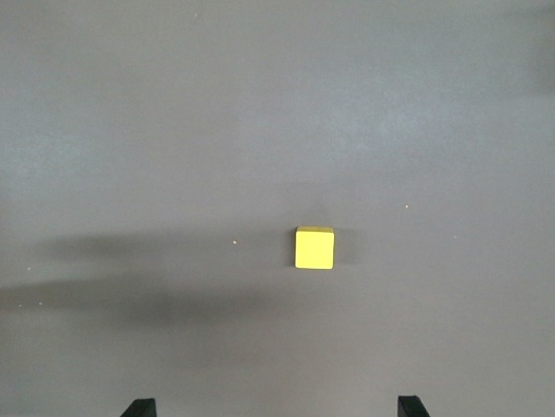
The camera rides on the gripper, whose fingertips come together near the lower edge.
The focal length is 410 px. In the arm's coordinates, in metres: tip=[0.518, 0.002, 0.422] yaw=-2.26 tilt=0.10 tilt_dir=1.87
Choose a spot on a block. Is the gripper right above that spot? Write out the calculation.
Block: at (313, 249)
Spot straight below the gripper: (309, 244)
Gap right in the image ≈ 0.006 m
Gap up in the image ≈ -0.007 m
Image right, in the arm's axes = (cos(yaw), sin(yaw)) = (cos(-2.26), sin(-2.26)) = (-0.636, -0.772)
Image up, in the arm's axes = (-sin(yaw), cos(yaw)) = (0.772, -0.636)
Move = gap right · image right + gap up · image up = 0.006 · (-0.636, -0.772) + (-0.007) · (0.772, -0.636) = (-0.009, 0.000) m
Goal = tip + move = (0.518, 0.002) + (-0.009, 0.000) = (0.509, 0.002) m
Length of the move = √((-0.009)² + 0.000²) = 0.009 m
Lined up (within 0.02 m)? 0.009 < 0.02, so yes
